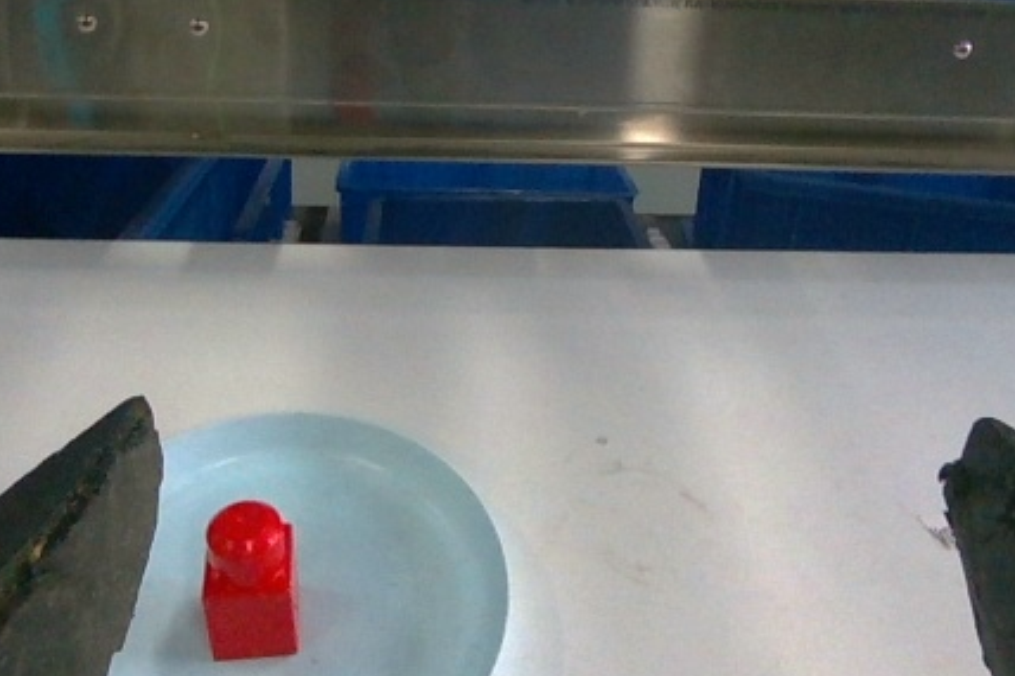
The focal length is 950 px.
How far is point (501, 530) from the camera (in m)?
0.406
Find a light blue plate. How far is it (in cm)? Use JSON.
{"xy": [399, 551], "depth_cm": 39.4}
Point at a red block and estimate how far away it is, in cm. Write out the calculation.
Position in the image: (252, 563)
Endpoints: (205, 583), (295, 575)
Apparent size = √((295 − 205)² + (583 − 575)²) = 90 px
True size ≈ 3.1 cm
Distance from the camera = focal length × true size / apparent size = 950 × 3.1 / 90 = 32.7 cm
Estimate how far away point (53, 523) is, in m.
0.077
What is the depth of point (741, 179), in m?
0.853
